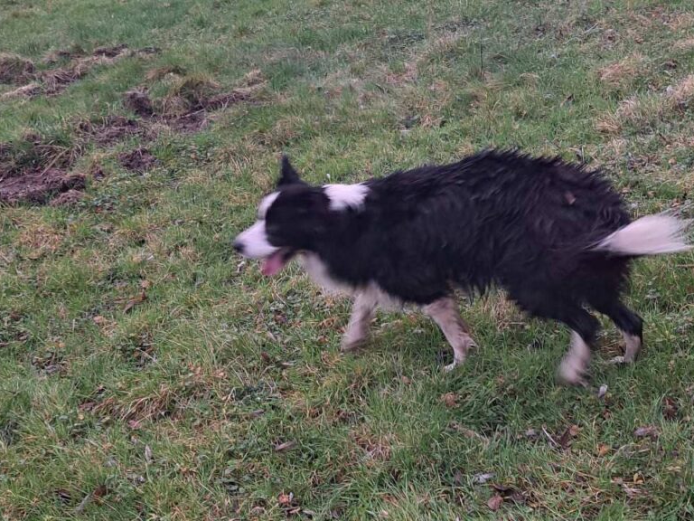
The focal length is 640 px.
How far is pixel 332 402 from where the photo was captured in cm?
352

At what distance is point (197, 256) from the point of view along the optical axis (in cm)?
534

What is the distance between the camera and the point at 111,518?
10.2ft

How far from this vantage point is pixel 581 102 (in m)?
6.29

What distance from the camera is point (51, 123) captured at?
812 cm

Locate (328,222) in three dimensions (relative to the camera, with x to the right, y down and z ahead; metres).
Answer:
(-0.10, -0.21, 3.57)

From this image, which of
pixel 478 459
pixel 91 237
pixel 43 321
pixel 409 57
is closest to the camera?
pixel 478 459

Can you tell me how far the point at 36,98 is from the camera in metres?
9.58

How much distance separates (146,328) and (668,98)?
193 inches

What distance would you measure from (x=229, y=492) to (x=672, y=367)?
2.25m

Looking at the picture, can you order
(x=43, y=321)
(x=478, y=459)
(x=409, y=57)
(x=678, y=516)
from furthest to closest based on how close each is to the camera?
(x=409, y=57) > (x=43, y=321) > (x=478, y=459) > (x=678, y=516)

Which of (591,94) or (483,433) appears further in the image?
(591,94)

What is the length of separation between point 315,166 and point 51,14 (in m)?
11.2

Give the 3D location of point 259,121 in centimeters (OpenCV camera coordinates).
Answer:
(-99, -159, 744)

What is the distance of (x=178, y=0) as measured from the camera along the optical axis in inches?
539

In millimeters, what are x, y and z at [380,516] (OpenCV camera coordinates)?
(148, 1104, 2779)

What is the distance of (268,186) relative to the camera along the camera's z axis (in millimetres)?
6129

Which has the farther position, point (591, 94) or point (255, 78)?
point (255, 78)

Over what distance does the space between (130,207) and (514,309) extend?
405 centimetres

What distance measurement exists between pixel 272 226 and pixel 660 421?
2206 mm

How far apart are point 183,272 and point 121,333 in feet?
2.73

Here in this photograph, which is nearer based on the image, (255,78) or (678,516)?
(678,516)

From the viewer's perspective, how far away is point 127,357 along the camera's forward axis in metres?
4.33
